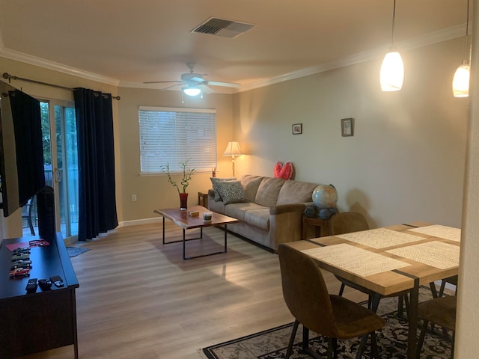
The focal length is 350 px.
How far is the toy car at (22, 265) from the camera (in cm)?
245.7
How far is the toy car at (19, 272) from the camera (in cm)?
231.8
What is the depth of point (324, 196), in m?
4.367
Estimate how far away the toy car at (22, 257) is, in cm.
261.7
